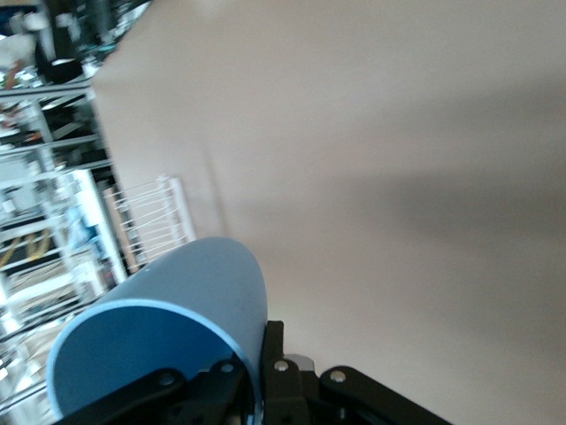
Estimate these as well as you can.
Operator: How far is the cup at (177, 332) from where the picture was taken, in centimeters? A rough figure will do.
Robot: The cup at (177, 332) is at a depth of 19 cm.
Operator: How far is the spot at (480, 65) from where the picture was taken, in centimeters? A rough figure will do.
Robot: The spot at (480, 65) is at a depth of 32 cm.
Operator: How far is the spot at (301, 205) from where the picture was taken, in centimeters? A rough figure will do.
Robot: The spot at (301, 205) is at a depth of 59 cm.
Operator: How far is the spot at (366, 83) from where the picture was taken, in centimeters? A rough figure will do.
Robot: The spot at (366, 83) is at a depth of 42 cm.
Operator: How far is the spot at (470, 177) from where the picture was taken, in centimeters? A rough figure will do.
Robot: The spot at (470, 177) is at a depth of 35 cm.
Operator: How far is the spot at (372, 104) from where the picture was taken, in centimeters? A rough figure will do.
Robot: The spot at (372, 104) is at a depth of 42 cm.
